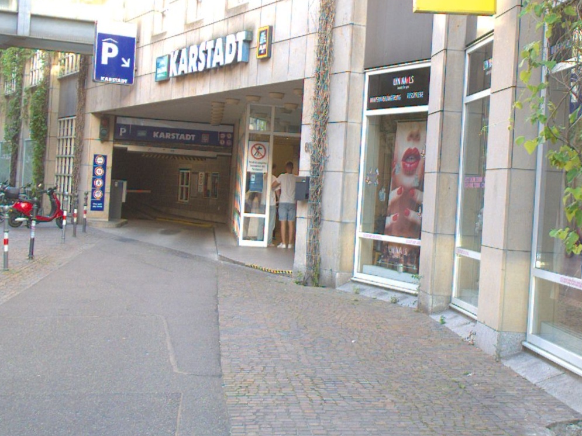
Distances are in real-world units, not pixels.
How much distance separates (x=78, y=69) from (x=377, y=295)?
19.8 metres

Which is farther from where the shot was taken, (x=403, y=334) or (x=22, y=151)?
(x=22, y=151)

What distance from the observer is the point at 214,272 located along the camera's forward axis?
1648 cm

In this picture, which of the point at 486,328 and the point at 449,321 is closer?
the point at 486,328

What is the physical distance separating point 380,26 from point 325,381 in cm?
796

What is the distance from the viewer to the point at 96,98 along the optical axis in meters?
27.9

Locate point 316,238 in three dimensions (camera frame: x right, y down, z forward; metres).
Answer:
(0.41, 0.32, 15.19)

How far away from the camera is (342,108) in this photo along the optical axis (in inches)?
580

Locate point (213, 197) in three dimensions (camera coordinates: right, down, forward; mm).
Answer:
(-2702, -683, 33018)

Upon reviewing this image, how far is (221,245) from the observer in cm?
2124

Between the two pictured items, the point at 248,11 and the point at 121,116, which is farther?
the point at 121,116

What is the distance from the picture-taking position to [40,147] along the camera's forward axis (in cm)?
3354

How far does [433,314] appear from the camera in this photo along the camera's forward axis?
11923 millimetres

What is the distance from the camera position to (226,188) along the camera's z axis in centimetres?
3180

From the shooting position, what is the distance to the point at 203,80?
2025 centimetres

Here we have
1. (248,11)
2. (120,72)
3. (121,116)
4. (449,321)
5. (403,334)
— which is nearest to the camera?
(403,334)

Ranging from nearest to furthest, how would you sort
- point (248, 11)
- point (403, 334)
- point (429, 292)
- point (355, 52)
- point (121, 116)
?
point (403, 334), point (429, 292), point (355, 52), point (248, 11), point (121, 116)

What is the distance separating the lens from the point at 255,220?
75.7 feet

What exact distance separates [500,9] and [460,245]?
3.33 metres

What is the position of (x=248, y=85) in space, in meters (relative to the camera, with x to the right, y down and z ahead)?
(-0.80, -2.42, 18.06)

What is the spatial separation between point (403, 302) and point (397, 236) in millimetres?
1044

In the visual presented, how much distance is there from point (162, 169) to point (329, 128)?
2356cm

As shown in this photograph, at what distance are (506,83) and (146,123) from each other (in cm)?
2074
